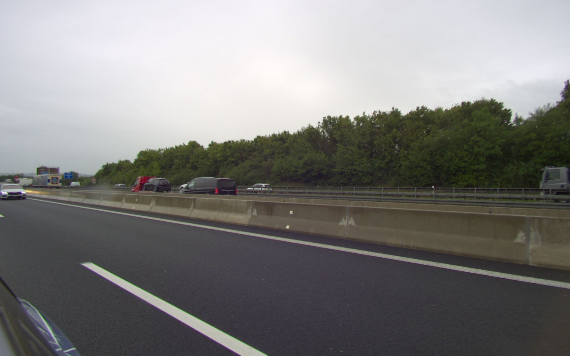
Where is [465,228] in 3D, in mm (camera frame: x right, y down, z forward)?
(3625, 987, 5796)

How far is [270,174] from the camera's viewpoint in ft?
203

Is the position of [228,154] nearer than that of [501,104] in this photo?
No

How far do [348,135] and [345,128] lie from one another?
299cm

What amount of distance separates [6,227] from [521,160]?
45378 mm

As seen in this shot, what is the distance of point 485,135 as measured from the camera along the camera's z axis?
3523 centimetres

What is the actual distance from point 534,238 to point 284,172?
5184 cm

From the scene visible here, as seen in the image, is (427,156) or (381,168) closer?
(427,156)

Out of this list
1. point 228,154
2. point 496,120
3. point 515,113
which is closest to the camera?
point 496,120

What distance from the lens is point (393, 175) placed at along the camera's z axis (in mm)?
44300

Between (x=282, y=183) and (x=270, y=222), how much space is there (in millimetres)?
49519

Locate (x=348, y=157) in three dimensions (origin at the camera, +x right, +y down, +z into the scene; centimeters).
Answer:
(1085, -311, 4738)

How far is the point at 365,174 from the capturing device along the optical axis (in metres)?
45.5

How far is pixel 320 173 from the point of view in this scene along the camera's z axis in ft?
164

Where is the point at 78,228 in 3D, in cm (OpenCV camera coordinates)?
(-665, 166, 975)

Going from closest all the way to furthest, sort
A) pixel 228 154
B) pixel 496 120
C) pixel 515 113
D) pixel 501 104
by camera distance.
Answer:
pixel 496 120 < pixel 501 104 < pixel 515 113 < pixel 228 154

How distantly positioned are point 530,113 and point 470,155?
25.0ft

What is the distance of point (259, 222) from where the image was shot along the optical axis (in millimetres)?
9284

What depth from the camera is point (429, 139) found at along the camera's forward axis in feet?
129

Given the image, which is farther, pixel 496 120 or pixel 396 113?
pixel 396 113

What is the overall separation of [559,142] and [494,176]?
6739mm

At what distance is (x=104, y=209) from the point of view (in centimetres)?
1731

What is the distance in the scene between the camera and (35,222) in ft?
38.4
